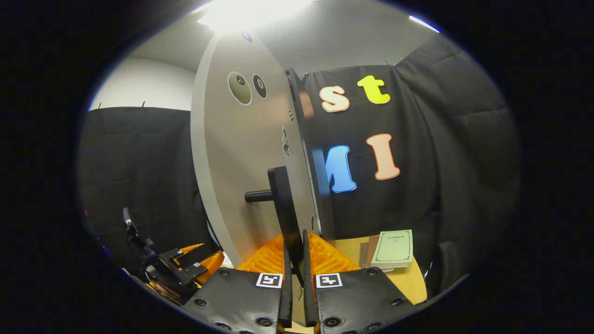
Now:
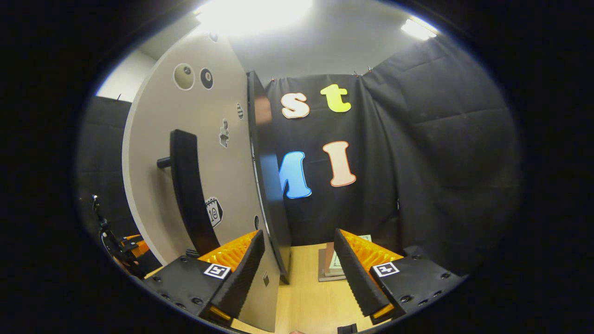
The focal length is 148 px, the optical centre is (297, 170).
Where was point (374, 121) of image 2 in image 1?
[414, 113]
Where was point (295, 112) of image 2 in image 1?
[336, 106]
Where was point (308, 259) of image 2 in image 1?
[349, 253]
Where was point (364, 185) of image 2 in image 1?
[407, 179]
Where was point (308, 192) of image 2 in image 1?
[353, 186]
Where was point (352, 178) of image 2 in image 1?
[396, 171]
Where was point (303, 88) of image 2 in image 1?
[339, 81]
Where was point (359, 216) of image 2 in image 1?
[402, 210]
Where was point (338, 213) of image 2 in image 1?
[382, 207]
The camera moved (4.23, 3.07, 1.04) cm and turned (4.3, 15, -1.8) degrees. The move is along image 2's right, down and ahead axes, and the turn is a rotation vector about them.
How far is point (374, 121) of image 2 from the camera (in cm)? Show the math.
Match in image 1: (414, 113)
Lens distortion: too large to triangulate
Depth by eye ≈ 81.7 cm
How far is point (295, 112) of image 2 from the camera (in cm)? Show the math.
Match in image 1: (336, 106)
Lens distortion: too large to triangulate
Depth by eye ≈ 89.8 cm
